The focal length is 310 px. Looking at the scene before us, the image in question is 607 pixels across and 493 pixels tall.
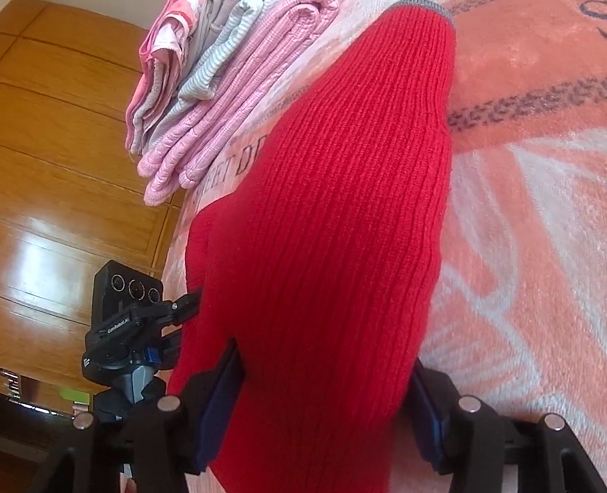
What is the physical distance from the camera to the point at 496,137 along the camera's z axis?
102mm

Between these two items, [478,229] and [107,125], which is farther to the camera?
[107,125]

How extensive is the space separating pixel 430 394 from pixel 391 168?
0.068 m

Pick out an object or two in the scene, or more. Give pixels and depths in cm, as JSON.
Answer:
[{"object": "red knit sweater", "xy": [344, 242], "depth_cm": 9.1}, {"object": "blanket", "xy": [569, 242], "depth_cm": 7.0}]

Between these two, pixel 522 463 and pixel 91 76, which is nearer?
pixel 522 463

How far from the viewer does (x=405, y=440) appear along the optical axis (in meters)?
0.093

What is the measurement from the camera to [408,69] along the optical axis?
0.105 metres

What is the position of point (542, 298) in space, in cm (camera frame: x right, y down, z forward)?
(7.4, 1.5, 7.3)

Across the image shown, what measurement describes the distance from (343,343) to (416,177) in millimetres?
54

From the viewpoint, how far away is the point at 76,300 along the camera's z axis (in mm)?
1299

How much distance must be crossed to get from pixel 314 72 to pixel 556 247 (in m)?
0.282

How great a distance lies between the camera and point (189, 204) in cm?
57.2

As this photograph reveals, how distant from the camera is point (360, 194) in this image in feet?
0.282

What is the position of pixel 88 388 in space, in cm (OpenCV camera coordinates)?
(-121.9, 75.7, 126.8)

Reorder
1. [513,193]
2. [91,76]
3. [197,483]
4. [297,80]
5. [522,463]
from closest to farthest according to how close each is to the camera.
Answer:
[522,463]
[513,193]
[197,483]
[297,80]
[91,76]

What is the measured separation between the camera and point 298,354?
9.3 cm

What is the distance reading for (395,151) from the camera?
8.7 cm

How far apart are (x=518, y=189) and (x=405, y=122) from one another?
0.158 feet
